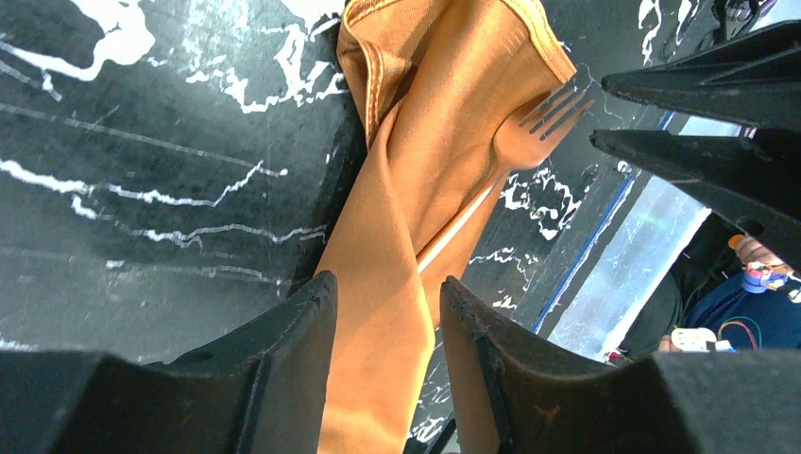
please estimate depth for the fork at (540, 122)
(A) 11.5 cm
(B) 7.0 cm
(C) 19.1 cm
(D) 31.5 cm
C
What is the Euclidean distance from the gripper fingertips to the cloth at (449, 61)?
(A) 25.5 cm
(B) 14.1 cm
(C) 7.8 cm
C
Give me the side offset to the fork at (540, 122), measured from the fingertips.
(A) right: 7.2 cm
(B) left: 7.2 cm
A
